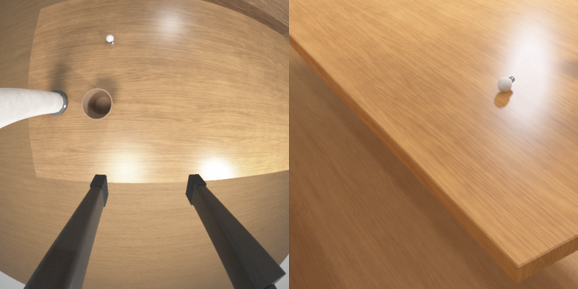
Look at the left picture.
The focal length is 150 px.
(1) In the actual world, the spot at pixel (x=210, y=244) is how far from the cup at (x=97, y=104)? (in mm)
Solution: The distance is about 1969 mm.
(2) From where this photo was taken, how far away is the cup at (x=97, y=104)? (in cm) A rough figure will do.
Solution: 46 cm or so.
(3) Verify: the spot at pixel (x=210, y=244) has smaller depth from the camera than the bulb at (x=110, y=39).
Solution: no
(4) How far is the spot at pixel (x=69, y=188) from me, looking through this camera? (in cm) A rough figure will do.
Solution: Estimated at 120 cm.
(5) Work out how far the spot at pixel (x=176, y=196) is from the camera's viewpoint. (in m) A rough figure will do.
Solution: Somewhere near 1.26 m.
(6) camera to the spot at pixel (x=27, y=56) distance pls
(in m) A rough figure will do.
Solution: It's 0.91 m away.
